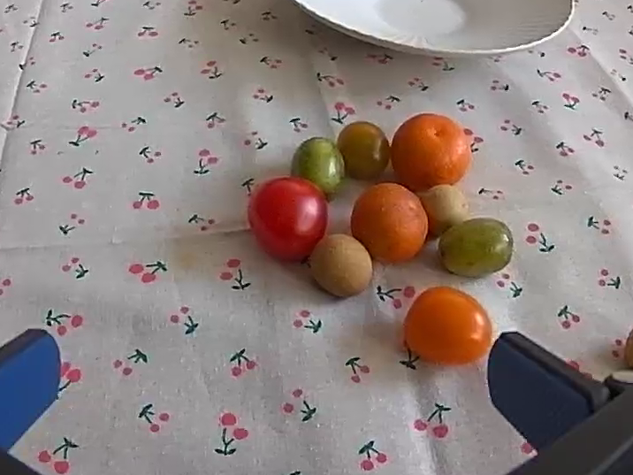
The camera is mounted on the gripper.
1. Would denying that the red tomato at (287, 218) is to the right of the orange tomato at (447, 325) be a mistake?
No.
2. A puck slides from the orange tomato at (447, 325) horizontally toward the right border of the image. Will it go over the image's central vertical line?
No.
3. Suppose the image is a map with north at the bottom. Is the red tomato at (287, 218) north of the orange tomato at (447, 325)?
No.
4. If you convert top-origin pixel y to y-up coordinates using y' = height - y, which has the larger y', the red tomato at (287, 218) or the orange tomato at (447, 325)?
The red tomato.
